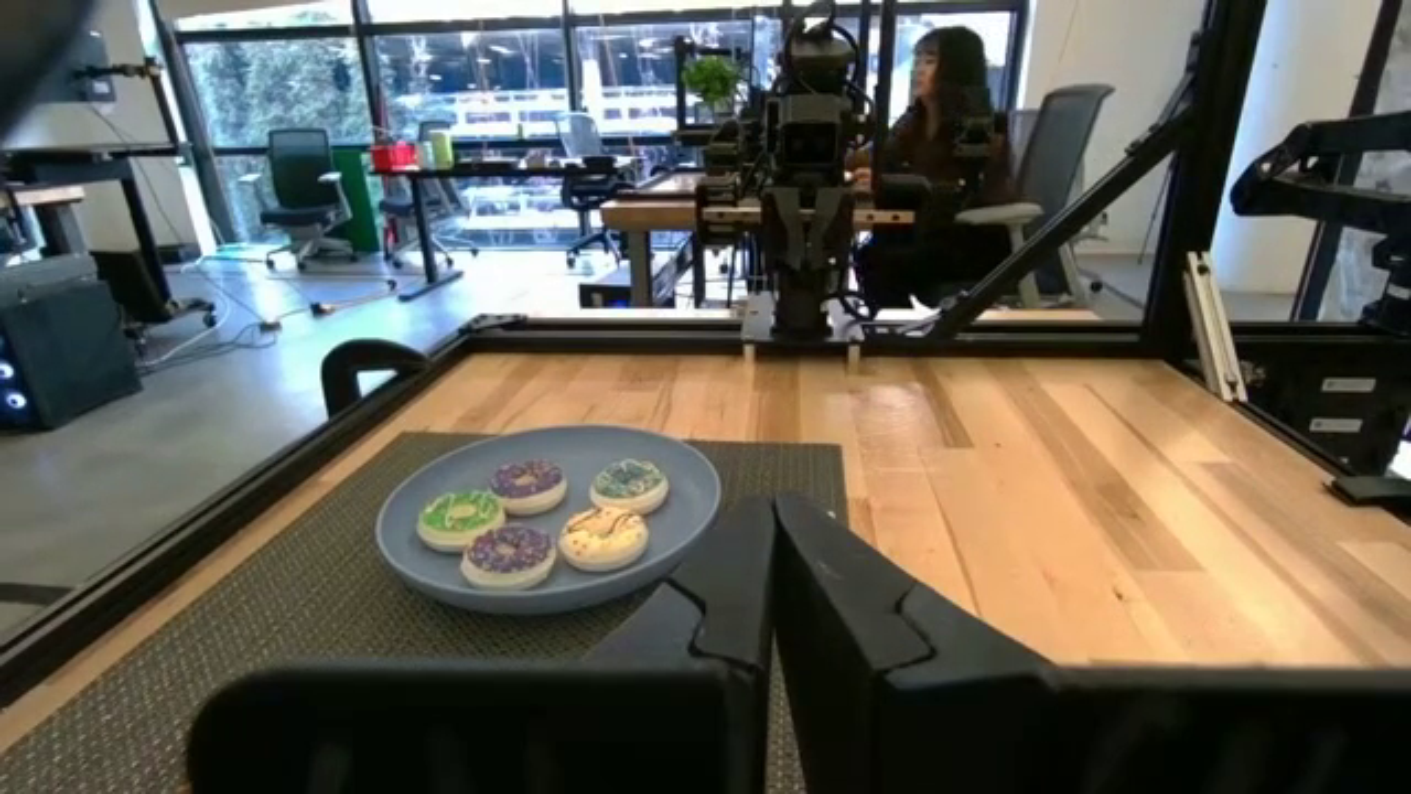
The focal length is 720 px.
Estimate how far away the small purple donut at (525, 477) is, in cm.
46.0
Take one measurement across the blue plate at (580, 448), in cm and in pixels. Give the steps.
True span ≈ 19.0 cm
Edges: (377, 537), (719, 503)
Span in the image = √((719 − 377)² + (537 − 503)²) = 344 px
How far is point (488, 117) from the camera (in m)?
3.910
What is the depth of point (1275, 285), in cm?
312.0
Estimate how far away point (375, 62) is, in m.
3.914
